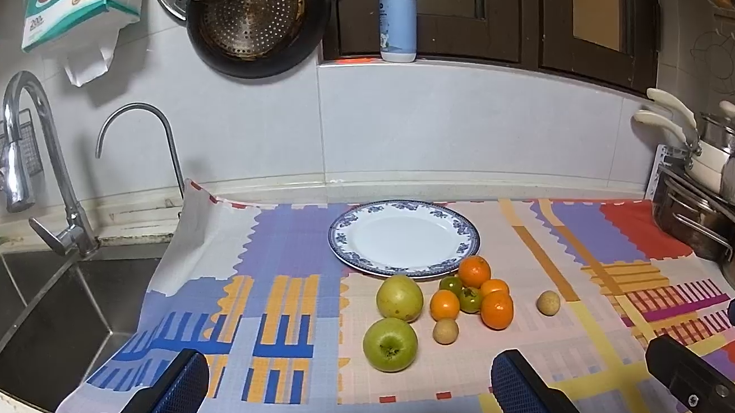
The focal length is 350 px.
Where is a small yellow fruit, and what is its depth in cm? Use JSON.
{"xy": [548, 302], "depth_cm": 34.5}
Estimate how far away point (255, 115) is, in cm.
52.4
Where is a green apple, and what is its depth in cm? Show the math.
Position in the image: (389, 342)
Endpoints: (363, 344), (417, 344)
Apparent size = 417 - 363 = 54 px
True size ~ 4.8 cm
Depth = focal length * true size / apparent size = 350 * 4.8 / 54 = 31.1 cm
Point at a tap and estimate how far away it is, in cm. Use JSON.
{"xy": [78, 236], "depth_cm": 51.4}
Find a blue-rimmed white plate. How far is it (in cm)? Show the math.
Position in the image: (414, 239)
Endpoints: (328, 234), (478, 243)
Apparent size = sqrt((478 - 328)**2 + (243 - 234)**2) = 150 px
True size ~ 21.7 cm
Depth = focal length * true size / apparent size = 350 * 21.7 / 150 = 50.6 cm
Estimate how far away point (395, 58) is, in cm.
48.4
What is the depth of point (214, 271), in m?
0.457
